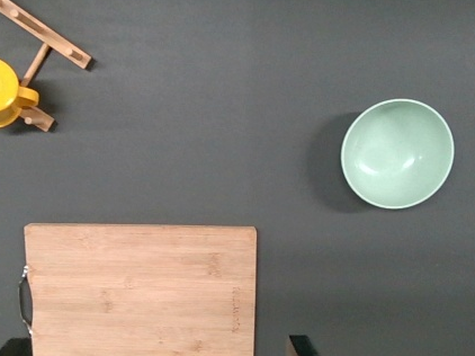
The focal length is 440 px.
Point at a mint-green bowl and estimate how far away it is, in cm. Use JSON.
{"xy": [396, 150], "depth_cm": 57.3}
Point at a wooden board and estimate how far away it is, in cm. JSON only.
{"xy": [139, 302], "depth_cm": 63.1}
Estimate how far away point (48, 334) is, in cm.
65.0
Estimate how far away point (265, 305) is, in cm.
63.1
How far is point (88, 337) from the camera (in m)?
0.65
